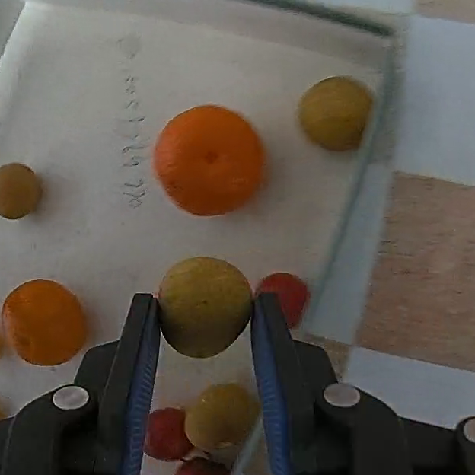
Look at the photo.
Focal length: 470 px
If the robot picked up the bigger orange at column 207, row 154, it would carry it to the smaller orange at column 43, row 315 by moving it to the left in the frame.
Given the location of the bigger orange at column 207, row 154, the move that brings the white tray at column 68, row 74 there in camera terms is 68 millimetres right, 45 millimetres down and 63 millimetres back.
The vertical direction in the picture that takes the bigger orange at column 207, row 154 to the smaller orange at column 43, row 315 is down.
